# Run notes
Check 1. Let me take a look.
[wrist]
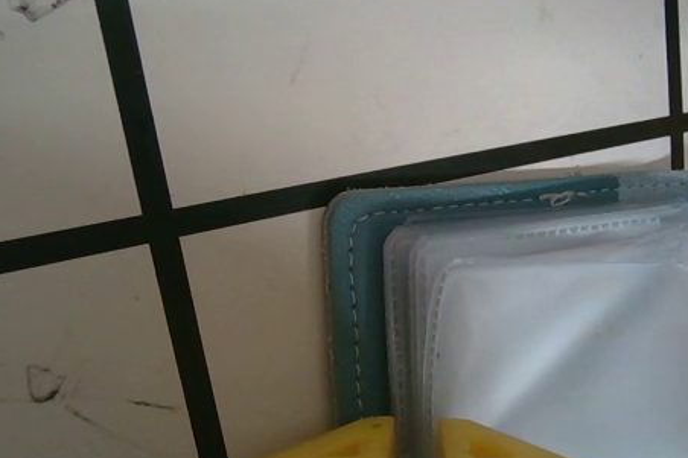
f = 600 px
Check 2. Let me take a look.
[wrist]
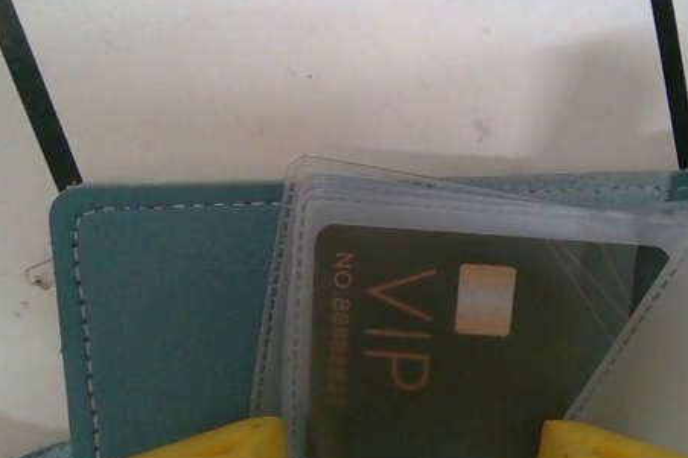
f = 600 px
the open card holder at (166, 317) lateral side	Left.
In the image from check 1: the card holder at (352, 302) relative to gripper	Left: 0.010 m, up: 0.021 m, forward: 0.010 m.
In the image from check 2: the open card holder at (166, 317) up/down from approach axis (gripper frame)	Up: 0.018 m.
